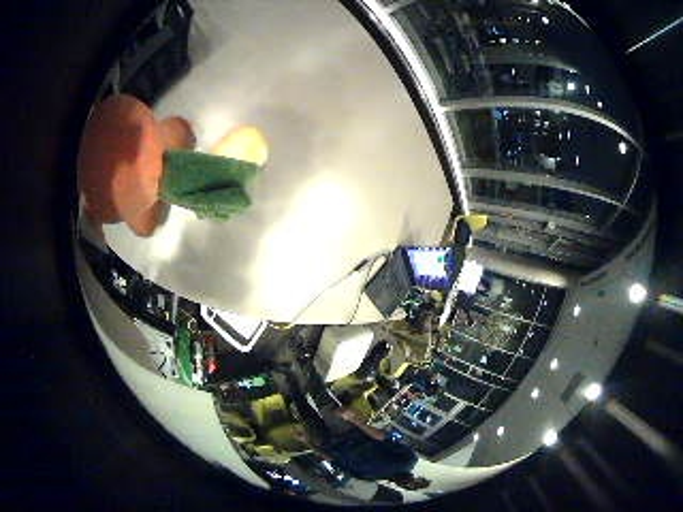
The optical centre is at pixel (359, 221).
the point at <500, 182> distance to camera: 294.7 centimetres
the point at <289, 158> camera range: 33.4 centimetres
distant one of the point at <342, 237>, the point at <423, 205>: the point at <423, 205>
the point at <308, 227> or the point at <257, 197> nearer camera: the point at <257, 197>
